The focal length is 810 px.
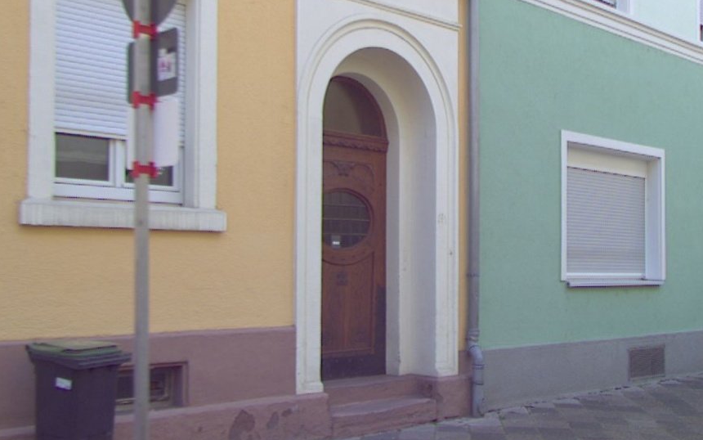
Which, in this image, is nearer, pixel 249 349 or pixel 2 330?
pixel 2 330

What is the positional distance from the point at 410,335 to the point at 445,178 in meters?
1.50

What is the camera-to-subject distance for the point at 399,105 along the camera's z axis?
7843mm

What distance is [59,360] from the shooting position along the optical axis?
192 inches

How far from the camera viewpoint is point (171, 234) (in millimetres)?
5928

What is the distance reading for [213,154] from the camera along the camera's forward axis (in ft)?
20.3

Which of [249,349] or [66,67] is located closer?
[66,67]

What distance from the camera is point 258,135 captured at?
254 inches

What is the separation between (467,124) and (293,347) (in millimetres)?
2878

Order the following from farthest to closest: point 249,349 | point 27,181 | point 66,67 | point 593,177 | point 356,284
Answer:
1. point 593,177
2. point 27,181
3. point 356,284
4. point 249,349
5. point 66,67

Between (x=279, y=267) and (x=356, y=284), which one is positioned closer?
(x=279, y=267)

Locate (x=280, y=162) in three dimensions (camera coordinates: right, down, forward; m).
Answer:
(-0.55, -0.44, 6.55)

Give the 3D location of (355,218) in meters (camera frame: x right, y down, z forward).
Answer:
(0.05, -0.01, 7.83)

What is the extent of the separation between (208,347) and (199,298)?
348 millimetres

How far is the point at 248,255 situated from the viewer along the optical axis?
6.33 m

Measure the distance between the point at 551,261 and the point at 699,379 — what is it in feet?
9.31

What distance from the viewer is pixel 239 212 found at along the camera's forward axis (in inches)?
249

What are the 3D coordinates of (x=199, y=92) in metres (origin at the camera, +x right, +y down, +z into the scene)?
(-1.12, -0.91, 6.16)

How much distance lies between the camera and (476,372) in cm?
769

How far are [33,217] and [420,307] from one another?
12.3 feet

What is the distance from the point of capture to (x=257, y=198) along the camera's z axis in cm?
641

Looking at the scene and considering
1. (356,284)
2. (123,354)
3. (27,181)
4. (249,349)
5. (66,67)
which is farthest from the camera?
(27,181)

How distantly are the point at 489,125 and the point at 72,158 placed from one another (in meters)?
4.02
